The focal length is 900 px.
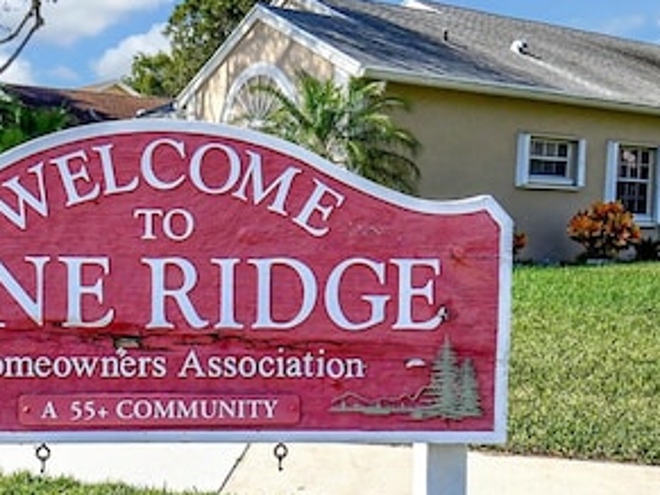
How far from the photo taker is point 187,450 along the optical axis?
493 cm

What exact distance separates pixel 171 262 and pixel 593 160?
14789mm

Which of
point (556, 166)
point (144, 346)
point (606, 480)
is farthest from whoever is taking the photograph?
point (556, 166)

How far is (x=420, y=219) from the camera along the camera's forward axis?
2057 millimetres

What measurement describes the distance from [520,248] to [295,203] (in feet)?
42.1

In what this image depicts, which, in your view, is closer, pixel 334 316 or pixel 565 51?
pixel 334 316

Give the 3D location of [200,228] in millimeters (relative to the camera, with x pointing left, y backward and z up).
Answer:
(285, -1970, 42)

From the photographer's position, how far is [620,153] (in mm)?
16438

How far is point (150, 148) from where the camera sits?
1977 mm

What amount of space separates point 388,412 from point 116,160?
82 centimetres

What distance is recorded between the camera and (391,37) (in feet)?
48.8

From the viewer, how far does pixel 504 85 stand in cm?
1390

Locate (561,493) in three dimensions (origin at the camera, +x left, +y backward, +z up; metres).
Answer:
(-1.09, -4.48, -1.17)

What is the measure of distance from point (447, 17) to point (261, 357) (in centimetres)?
1695

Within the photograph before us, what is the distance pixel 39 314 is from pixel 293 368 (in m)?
0.57

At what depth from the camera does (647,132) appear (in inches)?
656

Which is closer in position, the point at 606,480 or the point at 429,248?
the point at 429,248

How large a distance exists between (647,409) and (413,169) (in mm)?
7739

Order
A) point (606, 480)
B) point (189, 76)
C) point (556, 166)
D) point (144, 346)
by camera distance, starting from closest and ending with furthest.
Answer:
point (144, 346) → point (606, 480) → point (556, 166) → point (189, 76)

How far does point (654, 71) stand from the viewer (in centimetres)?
1903

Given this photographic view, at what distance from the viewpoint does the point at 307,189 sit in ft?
6.63

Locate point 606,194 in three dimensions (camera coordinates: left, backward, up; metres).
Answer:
(-4.57, -15.97, 0.89)

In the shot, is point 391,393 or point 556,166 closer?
point 391,393
